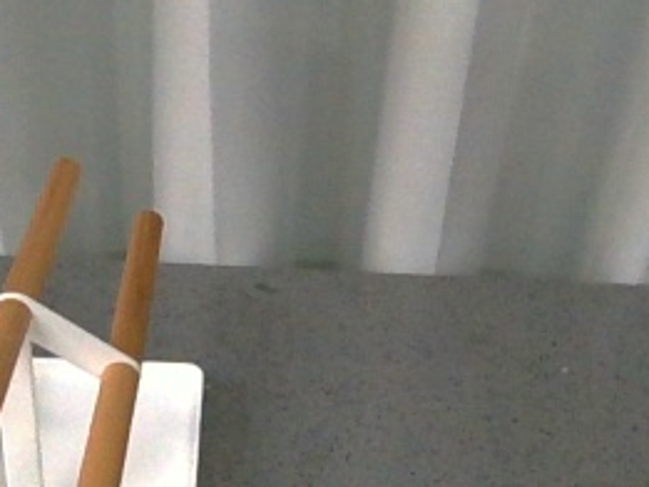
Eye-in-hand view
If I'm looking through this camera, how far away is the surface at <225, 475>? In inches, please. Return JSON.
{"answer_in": 19.6}
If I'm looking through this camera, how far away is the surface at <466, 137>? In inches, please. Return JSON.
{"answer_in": 24.9}
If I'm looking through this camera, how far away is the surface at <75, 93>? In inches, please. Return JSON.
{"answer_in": 25.1}
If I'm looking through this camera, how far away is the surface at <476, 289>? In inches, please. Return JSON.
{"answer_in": 26.8}
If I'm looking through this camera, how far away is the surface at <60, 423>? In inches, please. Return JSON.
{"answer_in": 20.1}
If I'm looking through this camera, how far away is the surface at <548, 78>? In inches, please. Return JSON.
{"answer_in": 25.5}
